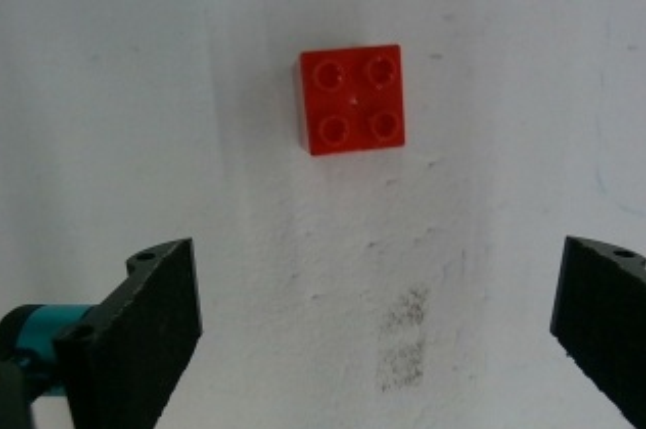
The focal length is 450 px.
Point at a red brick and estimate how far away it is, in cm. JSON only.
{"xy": [352, 99], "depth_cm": 13.8}
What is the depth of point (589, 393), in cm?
23.8
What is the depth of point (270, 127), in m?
0.176
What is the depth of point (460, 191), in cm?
19.5
